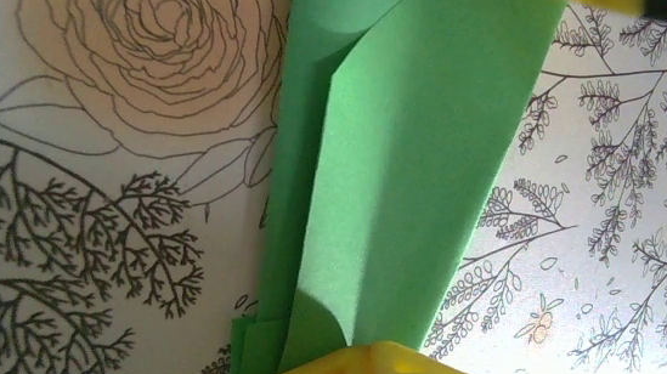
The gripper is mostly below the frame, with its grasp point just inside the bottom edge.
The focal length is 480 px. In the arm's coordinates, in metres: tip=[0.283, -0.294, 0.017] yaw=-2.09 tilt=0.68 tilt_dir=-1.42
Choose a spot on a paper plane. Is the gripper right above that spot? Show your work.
Paper plane: pixel (406, 170)
Where the gripper would land: (364, 363)
Offset right in the image ~ 0.007 m
Offset up in the image ~ 0.038 m
Image right, in the arm's axes = (cos(yaw), sin(yaw)) = (cos(-2.09), sin(-2.09)) = (-0.496, -0.868)
Image up, in the arm's axes = (-sin(yaw), cos(yaw)) = (0.868, -0.496)
Move = offset right * image right + offset up * image up = 0.007 * (-0.496, -0.868) + 0.038 * (0.868, -0.496) = (0.030, -0.025) m
Target = tip + move = (0.283, -0.294) + (0.030, -0.025) = (0.313, -0.319) m
Distance to move = sqrt(0.030**2 + (-0.025)**2) = 0.039 m
Lined up (within 0.02 m)? 0.039 >= 0.02, so no
